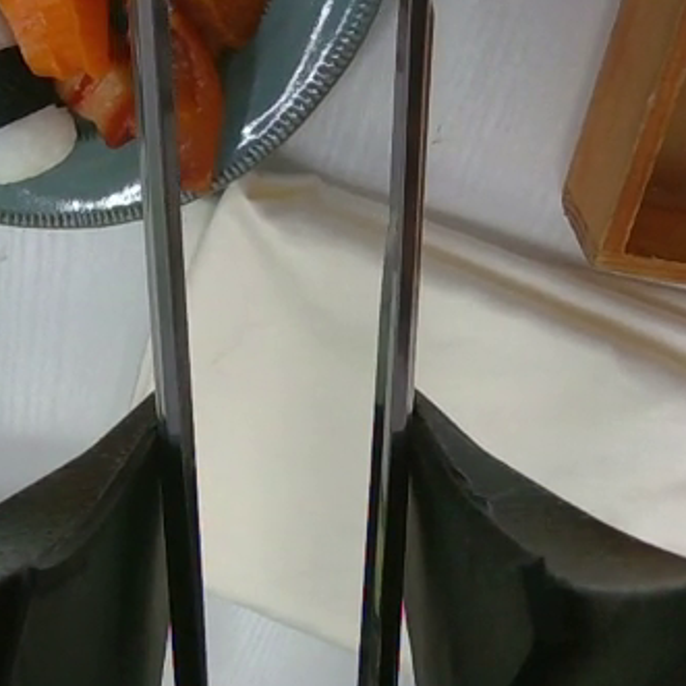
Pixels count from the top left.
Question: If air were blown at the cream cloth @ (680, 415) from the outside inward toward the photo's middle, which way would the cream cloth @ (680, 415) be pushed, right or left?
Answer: Left

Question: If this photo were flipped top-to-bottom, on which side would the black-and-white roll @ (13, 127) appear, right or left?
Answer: Left

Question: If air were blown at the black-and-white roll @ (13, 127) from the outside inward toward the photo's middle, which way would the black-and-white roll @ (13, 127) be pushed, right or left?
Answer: Right

